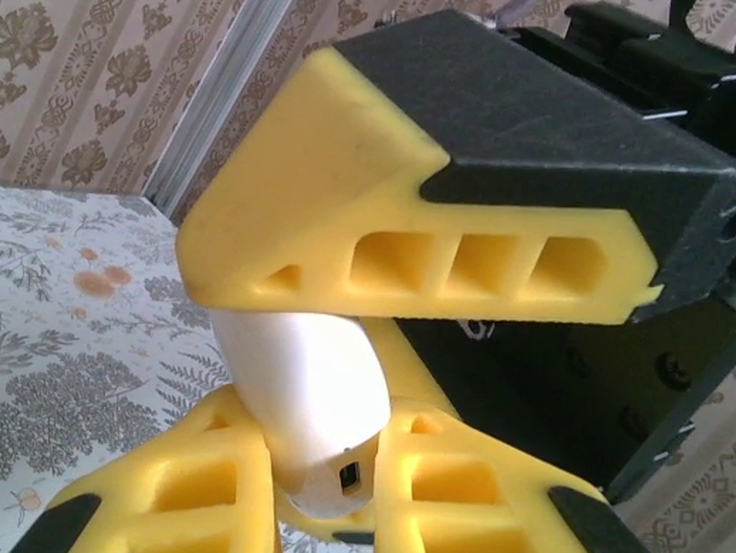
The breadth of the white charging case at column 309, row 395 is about 1.9 cm.
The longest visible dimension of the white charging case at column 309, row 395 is 2.9 cm.
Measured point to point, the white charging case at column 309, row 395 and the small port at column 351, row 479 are 1.4 cm apart.
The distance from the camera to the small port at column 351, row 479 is 7.5 cm.
